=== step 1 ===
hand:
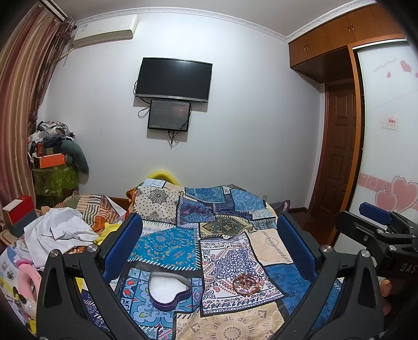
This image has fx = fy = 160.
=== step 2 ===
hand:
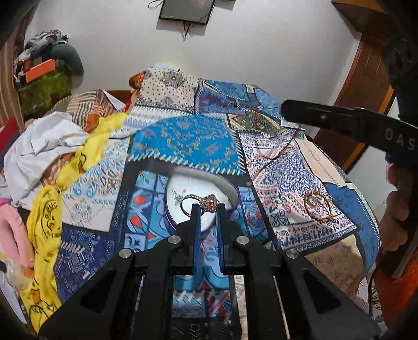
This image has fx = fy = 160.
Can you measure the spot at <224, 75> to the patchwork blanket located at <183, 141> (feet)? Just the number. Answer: 4.3
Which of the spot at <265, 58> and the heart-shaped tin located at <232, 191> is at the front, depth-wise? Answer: heart-shaped tin located at <232, 191>
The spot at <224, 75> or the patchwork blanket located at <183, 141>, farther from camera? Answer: spot at <224, 75>
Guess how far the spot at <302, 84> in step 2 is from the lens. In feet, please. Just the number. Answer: 4.7
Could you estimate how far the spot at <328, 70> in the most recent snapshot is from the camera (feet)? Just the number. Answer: 4.2
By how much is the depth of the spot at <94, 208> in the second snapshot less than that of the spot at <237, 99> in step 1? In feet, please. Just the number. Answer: 4.6
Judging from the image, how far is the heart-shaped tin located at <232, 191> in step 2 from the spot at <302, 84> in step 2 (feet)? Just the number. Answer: 6.2
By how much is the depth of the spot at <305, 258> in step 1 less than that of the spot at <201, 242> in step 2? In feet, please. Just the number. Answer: 0.4
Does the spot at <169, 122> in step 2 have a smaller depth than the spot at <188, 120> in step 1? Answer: Yes
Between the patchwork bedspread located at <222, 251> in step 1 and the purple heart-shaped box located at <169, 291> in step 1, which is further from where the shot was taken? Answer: patchwork bedspread
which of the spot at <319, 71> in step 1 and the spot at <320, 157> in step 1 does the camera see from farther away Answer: spot at <320, 157> in step 1
